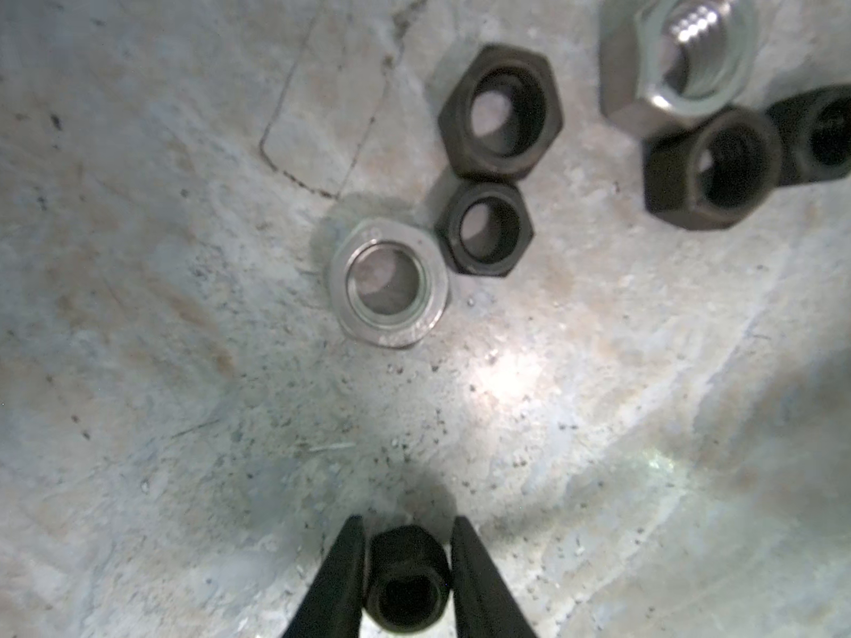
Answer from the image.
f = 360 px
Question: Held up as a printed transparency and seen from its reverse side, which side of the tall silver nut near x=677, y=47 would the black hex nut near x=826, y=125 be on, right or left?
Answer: left

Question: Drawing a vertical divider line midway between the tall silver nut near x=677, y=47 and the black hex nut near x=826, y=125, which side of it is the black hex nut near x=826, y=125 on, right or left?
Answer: right

